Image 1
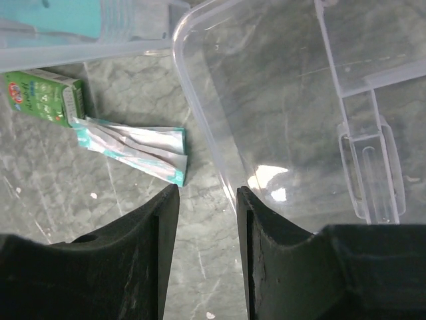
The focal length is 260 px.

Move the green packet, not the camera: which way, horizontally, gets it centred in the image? right
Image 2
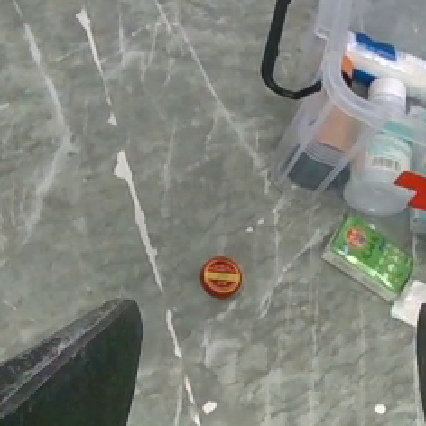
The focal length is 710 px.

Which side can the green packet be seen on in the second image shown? right
